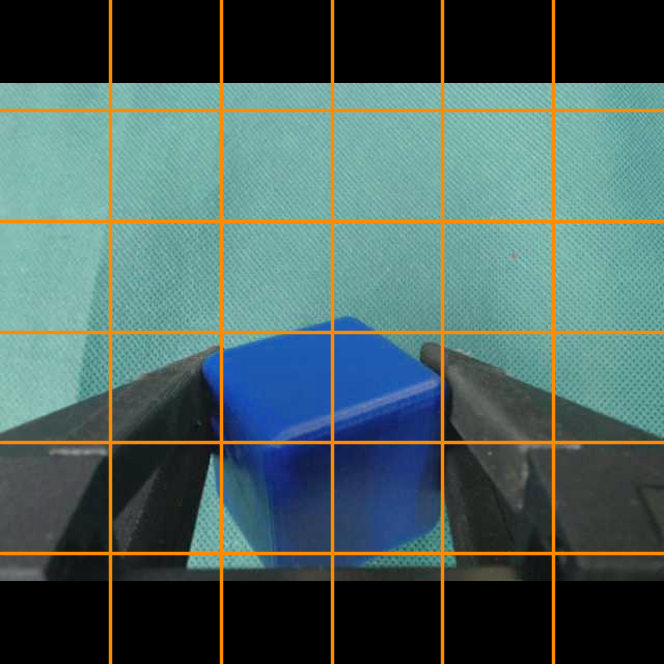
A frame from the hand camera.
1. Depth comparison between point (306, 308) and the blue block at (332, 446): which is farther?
point (306, 308)
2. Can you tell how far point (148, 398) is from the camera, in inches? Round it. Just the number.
5
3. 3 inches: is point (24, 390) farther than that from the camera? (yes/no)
Yes.
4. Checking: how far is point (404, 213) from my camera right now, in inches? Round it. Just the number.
9
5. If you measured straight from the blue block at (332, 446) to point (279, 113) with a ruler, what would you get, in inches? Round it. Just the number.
6
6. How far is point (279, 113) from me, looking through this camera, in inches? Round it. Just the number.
9
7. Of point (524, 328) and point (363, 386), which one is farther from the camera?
point (524, 328)
